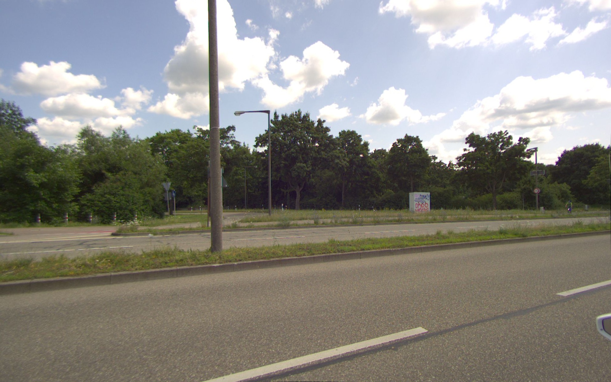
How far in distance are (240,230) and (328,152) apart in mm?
31552

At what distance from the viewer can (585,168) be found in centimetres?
5275

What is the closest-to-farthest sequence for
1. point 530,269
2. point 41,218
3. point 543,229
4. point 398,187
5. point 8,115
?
1. point 530,269
2. point 543,229
3. point 41,218
4. point 8,115
5. point 398,187

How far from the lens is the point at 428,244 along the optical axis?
8494mm

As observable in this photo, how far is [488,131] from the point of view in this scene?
47.2 m

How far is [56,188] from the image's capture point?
22368mm

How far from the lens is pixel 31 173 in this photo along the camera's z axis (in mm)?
19626

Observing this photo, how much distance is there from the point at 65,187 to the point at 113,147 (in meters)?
9.90

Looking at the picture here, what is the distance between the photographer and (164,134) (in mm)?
51153

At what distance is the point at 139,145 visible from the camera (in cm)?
3345

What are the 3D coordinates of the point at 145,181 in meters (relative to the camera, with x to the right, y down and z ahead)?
(-17.36, -1.16, 33.61)

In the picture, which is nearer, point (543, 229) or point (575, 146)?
point (543, 229)

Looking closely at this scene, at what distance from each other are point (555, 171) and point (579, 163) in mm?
7552

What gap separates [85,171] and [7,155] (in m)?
7.93

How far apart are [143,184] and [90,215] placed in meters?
11.9

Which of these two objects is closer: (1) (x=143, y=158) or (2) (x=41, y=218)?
(2) (x=41, y=218)

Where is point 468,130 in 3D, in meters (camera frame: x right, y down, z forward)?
(24.60, -9.28, 48.07)

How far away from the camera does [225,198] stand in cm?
7668

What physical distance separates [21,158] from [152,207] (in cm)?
1572

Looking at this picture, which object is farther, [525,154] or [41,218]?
[525,154]

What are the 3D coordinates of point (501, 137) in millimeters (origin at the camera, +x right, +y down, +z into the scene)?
(27913, -7702, 45233)

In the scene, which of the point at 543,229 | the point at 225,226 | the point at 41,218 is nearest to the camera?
the point at 543,229

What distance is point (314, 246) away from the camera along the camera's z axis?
7180mm
